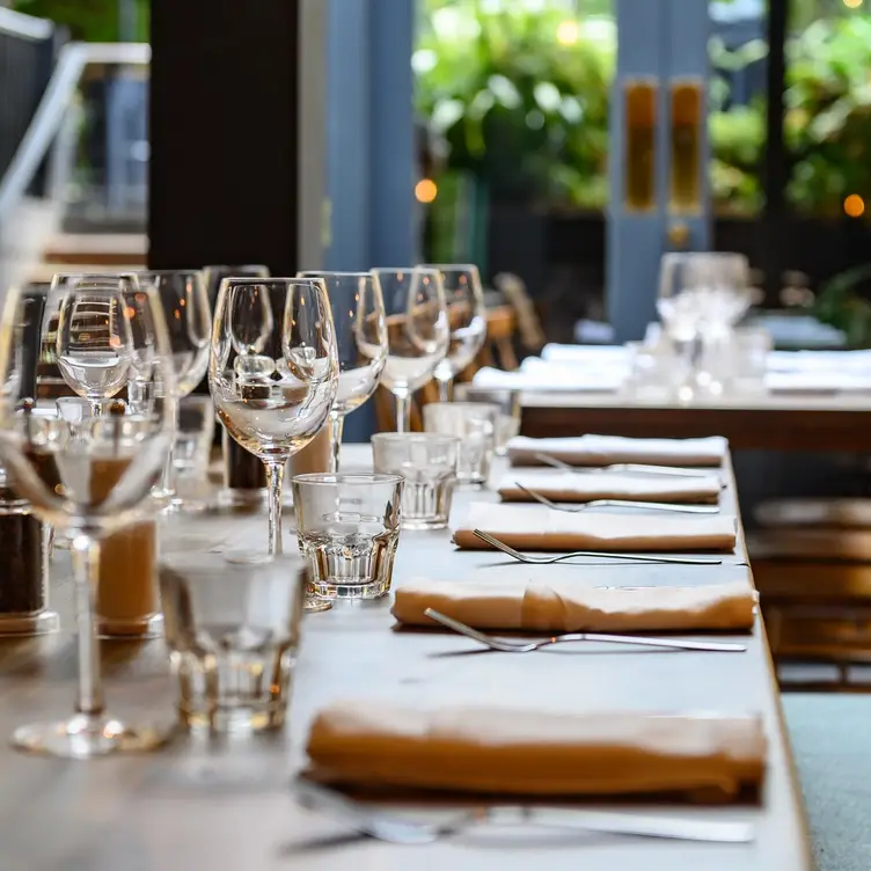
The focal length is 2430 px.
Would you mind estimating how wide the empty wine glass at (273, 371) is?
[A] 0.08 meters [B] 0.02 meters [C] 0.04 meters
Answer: A
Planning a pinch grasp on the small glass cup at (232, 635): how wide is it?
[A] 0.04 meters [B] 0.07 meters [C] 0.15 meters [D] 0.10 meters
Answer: B
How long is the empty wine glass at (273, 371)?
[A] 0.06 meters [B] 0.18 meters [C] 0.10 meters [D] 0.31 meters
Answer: B
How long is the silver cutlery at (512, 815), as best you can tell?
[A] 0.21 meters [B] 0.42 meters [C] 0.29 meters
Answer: A
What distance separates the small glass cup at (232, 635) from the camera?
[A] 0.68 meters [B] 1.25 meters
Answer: B
